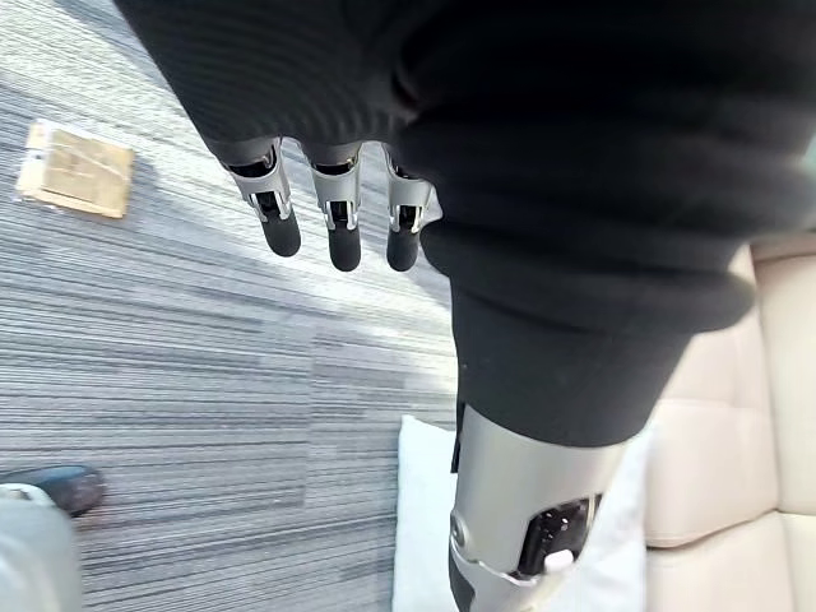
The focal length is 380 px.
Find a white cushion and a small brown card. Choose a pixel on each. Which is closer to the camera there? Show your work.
White cushion: at (427, 509), depth ≈ 65.8 cm
Small brown card: at (75, 168), depth ≈ 48.6 cm
Comparison: 48.6 < 65.8
Answer: small brown card
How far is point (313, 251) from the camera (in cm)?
65.9
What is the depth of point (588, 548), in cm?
47.8
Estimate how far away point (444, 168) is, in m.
0.06
